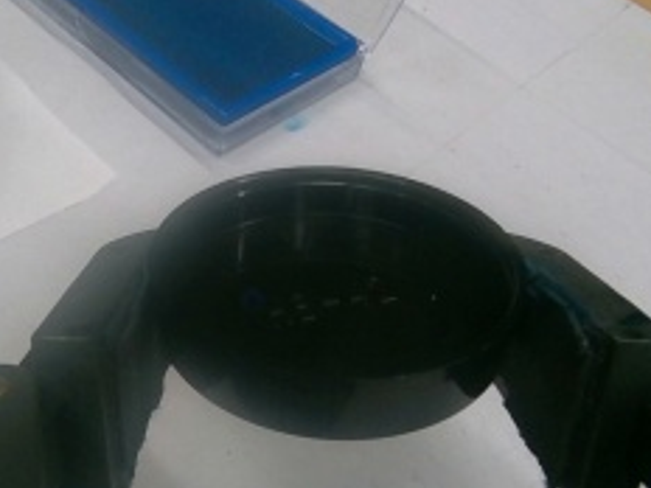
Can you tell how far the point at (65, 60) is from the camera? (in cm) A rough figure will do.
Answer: 24
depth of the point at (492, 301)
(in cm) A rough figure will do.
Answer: 9
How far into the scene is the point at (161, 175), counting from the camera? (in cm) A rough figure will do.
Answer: 21
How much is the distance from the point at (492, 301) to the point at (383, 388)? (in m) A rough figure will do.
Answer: 0.03
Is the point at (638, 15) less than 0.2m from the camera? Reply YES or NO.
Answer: NO
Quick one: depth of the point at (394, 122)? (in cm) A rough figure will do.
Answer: 26
